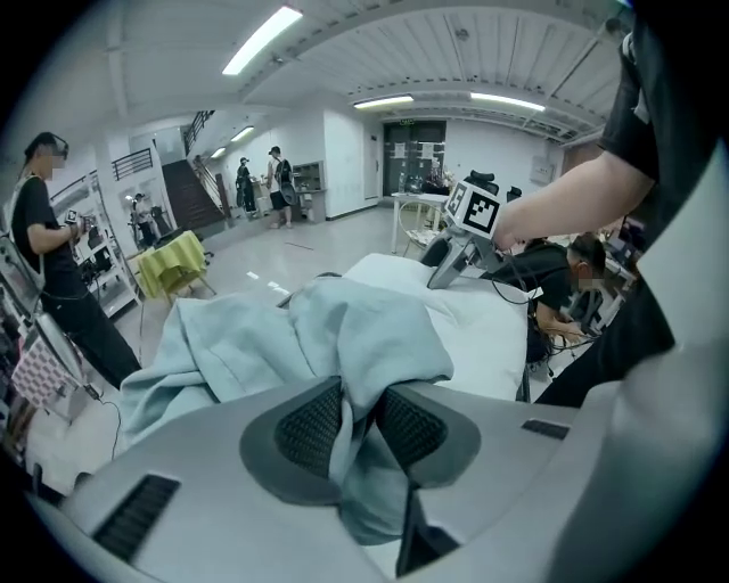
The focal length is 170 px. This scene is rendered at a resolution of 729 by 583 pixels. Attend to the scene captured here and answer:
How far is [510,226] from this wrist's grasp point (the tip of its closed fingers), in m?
0.310

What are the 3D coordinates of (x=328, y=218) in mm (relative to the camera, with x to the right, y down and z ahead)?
(-735, -1695, 3721)

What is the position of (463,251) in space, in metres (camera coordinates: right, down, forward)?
(0.165, -0.066, 0.249)

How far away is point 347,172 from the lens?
3625 millimetres

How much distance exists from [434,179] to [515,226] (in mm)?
3161

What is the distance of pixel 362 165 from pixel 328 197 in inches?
62.19

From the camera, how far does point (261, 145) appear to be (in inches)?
130.77

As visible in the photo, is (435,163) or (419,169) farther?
(419,169)

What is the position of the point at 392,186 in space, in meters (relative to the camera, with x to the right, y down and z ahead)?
(1.025, -3.426, 4.993)

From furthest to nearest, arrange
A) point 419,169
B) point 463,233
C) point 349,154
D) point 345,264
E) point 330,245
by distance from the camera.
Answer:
point 419,169 → point 349,154 → point 330,245 → point 345,264 → point 463,233

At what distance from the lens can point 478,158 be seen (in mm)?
3217

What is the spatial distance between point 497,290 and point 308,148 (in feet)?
14.153

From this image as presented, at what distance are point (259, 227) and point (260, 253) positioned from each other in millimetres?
1470

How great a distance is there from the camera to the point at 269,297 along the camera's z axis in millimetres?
1559

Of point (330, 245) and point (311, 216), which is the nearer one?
point (330, 245)

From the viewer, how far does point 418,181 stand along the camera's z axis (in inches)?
88.16

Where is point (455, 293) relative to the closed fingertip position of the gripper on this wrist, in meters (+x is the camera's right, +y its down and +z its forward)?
(0.153, -0.051, 0.161)

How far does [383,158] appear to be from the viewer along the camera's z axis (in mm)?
4576

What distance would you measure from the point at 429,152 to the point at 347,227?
3.523m

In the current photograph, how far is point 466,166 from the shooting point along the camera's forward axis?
137.77 inches

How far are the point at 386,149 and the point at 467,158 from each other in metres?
2.456

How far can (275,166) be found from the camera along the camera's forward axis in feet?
9.116

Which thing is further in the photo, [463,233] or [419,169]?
[419,169]

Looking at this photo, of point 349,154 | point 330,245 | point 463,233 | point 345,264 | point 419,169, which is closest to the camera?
point 463,233

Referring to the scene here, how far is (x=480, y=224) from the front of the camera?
0.221 meters

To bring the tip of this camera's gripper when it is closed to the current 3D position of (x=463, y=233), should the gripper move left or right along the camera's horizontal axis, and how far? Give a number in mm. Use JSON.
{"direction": "right", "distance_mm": 159}
